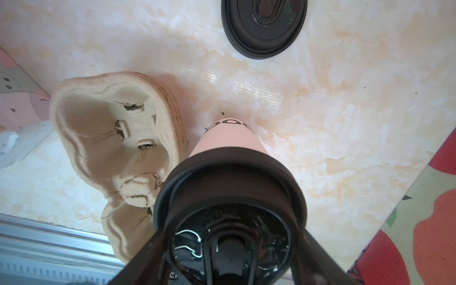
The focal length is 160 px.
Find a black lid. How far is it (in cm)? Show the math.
Location: (262, 24)
Edges: (224, 29), (300, 29)
Size in the image = 300 - 224 = 76 px
Physical size ~ 8.0 cm
Depth = focal length * physical size / size in the image = 160 * 8.0 / 76 = 16.8 cm
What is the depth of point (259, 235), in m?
0.075
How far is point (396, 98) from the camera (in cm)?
21.3
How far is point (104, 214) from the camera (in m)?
0.170
